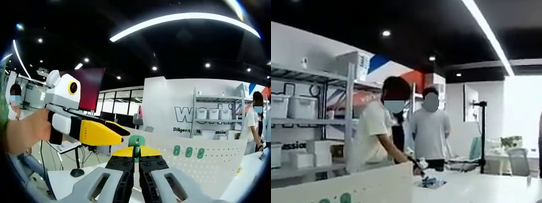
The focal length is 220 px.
| the white table near [488, 189] depth estimate (feet) | 4.6 |
| the spot at pixel [514, 40] depth estimate (feet) | 12.9 |
| the spot at pixel [428, 50] depth estimate (feet) | 15.8 |
| the spot at pixel [334, 97] depth estimate (feet) | 10.5 |
| the spot at pixel [480, 68] depth estimate (feet) | 19.7 |
| the spot at pixel [534, 17] depth estimate (feet) | 9.7 |
